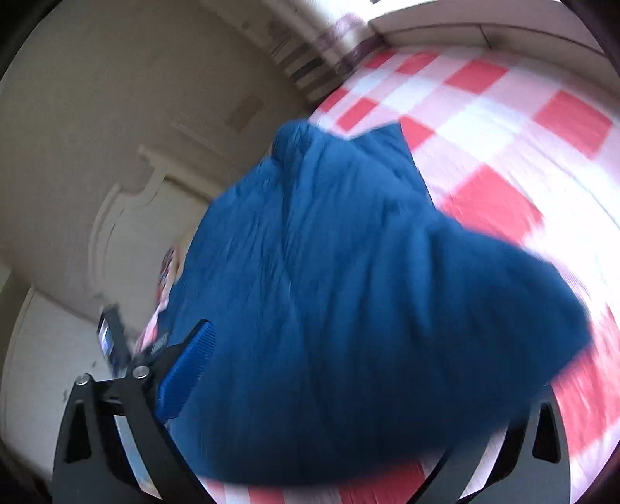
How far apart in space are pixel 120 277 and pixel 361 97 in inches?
69.46

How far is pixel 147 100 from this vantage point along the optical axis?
0.737 metres

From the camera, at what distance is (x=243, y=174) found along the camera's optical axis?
3.730 feet

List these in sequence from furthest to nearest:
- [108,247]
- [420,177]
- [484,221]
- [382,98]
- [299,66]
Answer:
1. [108,247]
2. [299,66]
3. [382,98]
4. [420,177]
5. [484,221]

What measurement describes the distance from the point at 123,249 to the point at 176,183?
23.81 inches

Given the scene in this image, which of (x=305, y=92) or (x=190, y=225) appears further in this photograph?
(x=190, y=225)

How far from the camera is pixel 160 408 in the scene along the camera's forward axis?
0.054 metres

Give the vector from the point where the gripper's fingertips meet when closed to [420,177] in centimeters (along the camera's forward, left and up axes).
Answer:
(2.7, -8.0, 9.4)

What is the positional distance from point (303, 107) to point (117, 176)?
1.049 meters

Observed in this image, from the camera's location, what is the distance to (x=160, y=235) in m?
1.191

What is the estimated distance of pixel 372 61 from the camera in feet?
1.041

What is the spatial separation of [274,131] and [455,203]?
109.3cm

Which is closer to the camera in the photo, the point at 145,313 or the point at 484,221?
the point at 484,221

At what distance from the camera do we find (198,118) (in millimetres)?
888

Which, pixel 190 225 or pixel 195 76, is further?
pixel 190 225

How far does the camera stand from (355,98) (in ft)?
0.956

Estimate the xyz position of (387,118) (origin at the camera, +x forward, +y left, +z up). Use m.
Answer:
(0.215, -0.082, 0.147)

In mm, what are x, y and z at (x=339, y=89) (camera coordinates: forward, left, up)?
(353, -53, 301)

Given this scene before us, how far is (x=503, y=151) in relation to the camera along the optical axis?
0.107 metres

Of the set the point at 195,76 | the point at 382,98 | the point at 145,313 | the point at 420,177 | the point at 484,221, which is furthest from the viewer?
the point at 145,313

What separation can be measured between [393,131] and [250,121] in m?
0.998

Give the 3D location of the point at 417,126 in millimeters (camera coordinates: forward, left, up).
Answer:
(176, -96, 116)

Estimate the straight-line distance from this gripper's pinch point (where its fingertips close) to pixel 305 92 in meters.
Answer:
0.834

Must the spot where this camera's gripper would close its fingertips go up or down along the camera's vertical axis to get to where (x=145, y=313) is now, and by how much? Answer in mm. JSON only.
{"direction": "down", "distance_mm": 439}

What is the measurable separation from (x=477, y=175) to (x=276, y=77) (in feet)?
3.556

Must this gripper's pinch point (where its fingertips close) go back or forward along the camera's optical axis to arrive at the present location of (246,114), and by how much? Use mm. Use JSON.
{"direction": "forward", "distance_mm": 814}

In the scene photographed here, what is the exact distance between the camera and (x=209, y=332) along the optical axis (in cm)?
10.5
